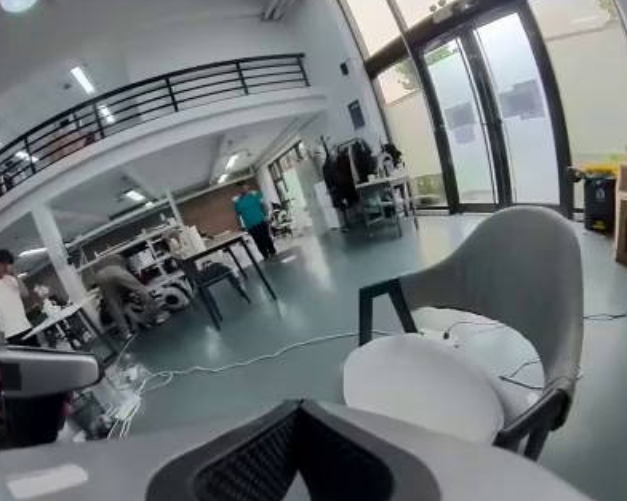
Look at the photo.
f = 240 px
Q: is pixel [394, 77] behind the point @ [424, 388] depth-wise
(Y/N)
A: Y.
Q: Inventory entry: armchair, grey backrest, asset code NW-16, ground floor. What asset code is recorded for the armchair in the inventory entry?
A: The asset code recorded for the armchair is NW-16.
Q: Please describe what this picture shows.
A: The picture shows a spacious workshop or office with a grey armchair in the foreground, several people near tables and shelves in the background, and an upper level with a black railing.
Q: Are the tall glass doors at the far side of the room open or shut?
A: Shut
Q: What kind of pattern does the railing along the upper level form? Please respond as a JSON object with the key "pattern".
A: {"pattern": "horizontal bars"}
